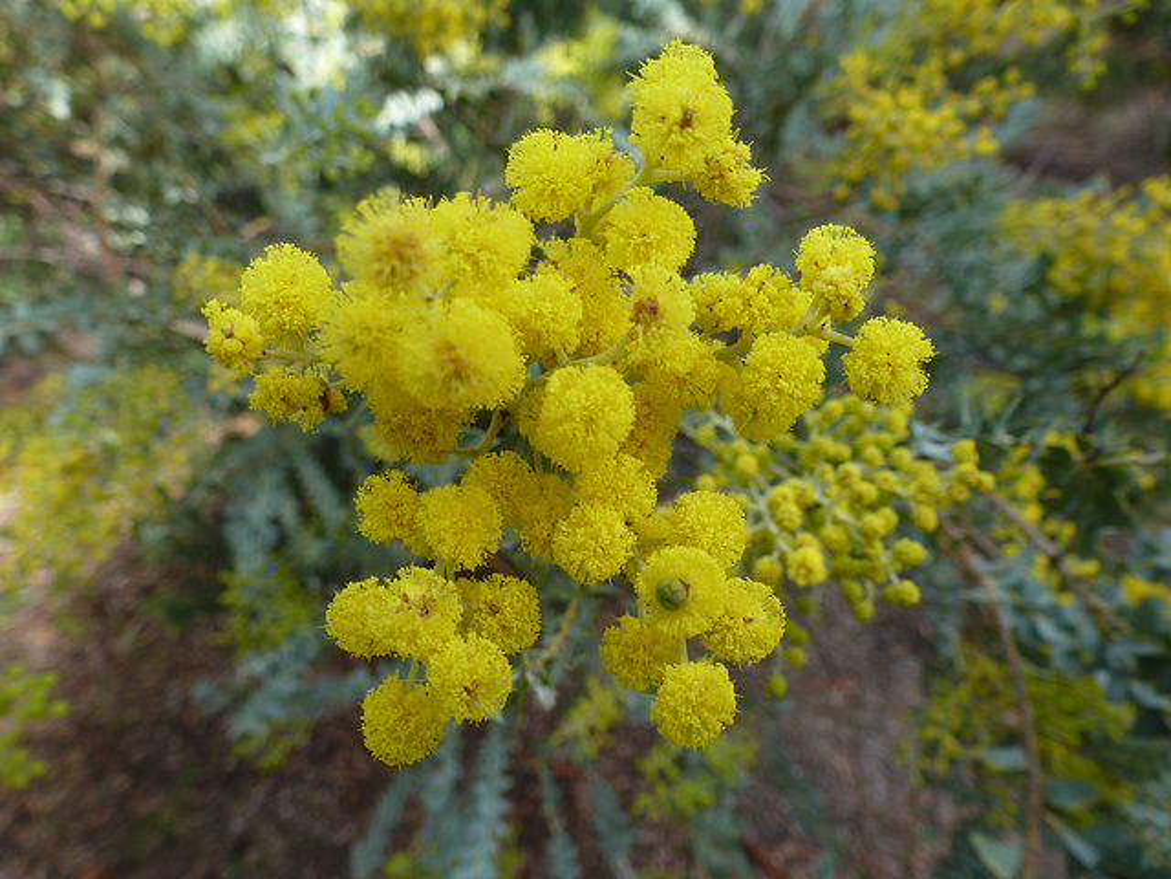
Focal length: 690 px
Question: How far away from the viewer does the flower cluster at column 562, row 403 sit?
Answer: 0.054m

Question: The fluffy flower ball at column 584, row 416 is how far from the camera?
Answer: 0.054m

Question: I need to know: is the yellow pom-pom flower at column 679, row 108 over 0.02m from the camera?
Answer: yes

